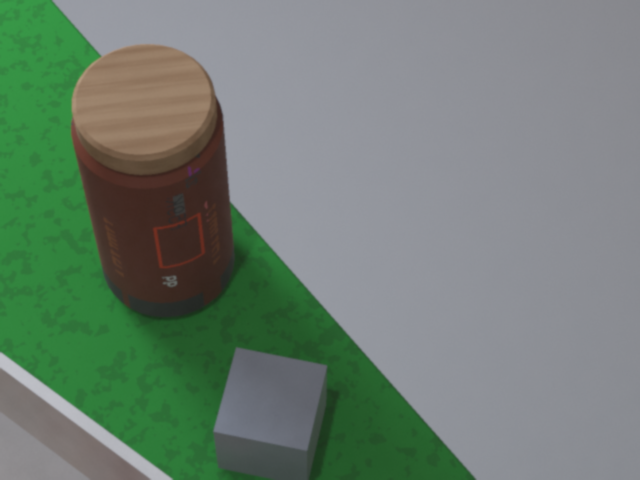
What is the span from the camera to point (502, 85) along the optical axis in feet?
5.637

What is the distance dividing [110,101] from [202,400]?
6.74 inches

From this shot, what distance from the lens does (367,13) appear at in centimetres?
176.9

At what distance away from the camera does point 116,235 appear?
0.722m

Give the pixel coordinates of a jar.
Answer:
[155, 177]

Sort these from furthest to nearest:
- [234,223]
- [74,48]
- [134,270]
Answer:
[74,48] > [234,223] > [134,270]

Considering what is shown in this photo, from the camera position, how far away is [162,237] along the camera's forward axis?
715 millimetres

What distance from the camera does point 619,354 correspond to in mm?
1549

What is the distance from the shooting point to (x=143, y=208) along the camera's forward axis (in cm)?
69.2

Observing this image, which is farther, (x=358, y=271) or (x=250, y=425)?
(x=358, y=271)

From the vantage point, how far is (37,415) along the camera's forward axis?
0.714m

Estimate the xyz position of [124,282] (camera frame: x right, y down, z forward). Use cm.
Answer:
(-9.8, 2.1, 76.2)

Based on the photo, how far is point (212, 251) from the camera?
750 mm

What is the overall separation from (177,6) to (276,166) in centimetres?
25.0

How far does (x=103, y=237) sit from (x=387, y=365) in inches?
32.77

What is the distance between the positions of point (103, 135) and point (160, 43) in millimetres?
1095

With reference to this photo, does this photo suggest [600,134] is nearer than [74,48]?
No

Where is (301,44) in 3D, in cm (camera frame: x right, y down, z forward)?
(-2.1, -22.3, 174.5)
